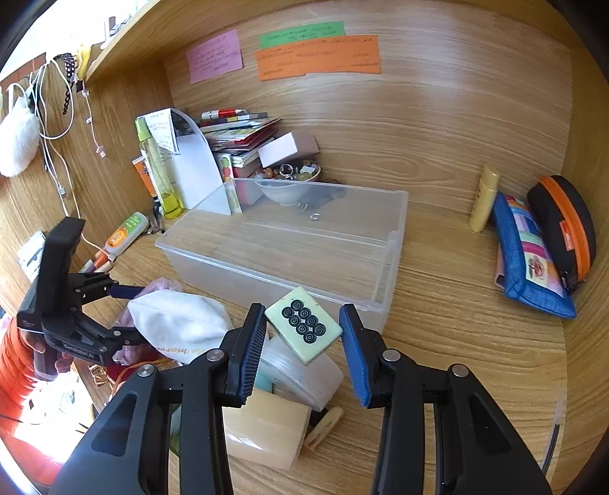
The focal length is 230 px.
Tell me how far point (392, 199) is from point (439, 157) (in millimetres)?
141

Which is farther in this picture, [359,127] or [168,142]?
[359,127]

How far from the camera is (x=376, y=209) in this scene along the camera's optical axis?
10.70 inches

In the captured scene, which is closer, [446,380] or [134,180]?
[446,380]

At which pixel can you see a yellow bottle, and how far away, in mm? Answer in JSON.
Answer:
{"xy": [160, 172], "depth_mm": 371}

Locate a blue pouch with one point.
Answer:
(528,255)

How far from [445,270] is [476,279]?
4.5 centimetres

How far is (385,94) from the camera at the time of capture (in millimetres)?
270

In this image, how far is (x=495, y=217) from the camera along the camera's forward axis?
0.243 metres

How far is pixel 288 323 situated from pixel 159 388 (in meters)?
0.067

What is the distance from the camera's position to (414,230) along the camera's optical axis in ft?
1.021

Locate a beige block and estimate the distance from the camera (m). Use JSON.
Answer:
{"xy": [267, 427], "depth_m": 0.114}

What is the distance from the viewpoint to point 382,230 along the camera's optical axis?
0.943 feet

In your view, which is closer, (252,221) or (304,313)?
(304,313)

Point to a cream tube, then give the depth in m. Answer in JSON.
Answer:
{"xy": [483, 198], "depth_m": 0.249}

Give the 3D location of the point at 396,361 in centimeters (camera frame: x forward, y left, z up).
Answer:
(7.3, -3.5, -3.9)

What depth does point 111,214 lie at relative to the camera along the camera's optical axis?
14.84 inches

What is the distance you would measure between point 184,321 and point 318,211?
218 mm

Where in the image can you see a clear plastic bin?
(289, 248)

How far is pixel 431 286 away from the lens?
0.781 ft

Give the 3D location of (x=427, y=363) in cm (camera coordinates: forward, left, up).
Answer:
(17.6, -11.6, -10.1)

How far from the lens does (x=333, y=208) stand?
29.9 centimetres

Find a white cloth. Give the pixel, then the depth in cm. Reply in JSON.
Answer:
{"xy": [178, 323], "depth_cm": 17.0}
